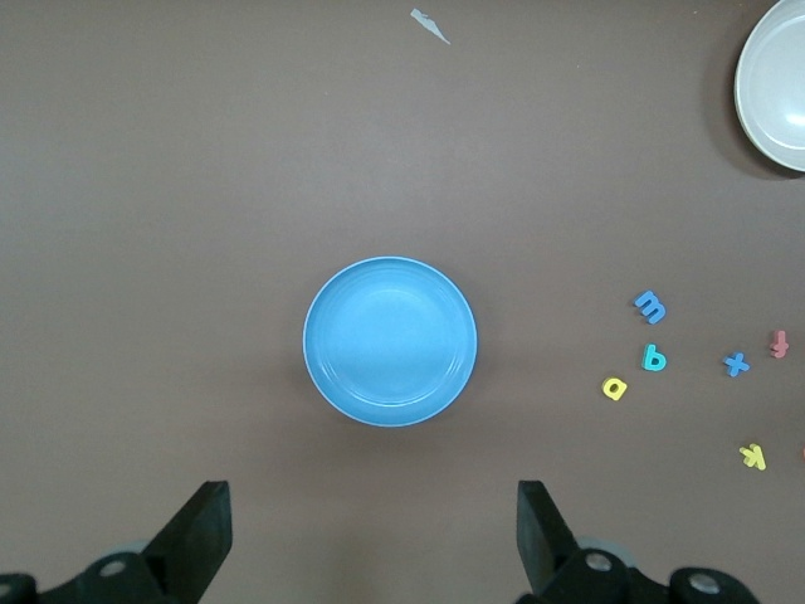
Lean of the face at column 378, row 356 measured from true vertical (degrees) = 88 degrees
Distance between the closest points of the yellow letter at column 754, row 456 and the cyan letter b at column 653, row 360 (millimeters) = 147 mm
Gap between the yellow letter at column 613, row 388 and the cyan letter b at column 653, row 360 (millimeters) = 29 mm
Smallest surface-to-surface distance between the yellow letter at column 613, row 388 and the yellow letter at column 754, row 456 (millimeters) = 167 mm
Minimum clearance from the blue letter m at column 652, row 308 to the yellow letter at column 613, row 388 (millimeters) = 76 mm
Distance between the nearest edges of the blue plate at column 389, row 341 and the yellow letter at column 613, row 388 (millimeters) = 164 mm
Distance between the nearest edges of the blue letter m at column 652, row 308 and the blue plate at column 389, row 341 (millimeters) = 193 mm
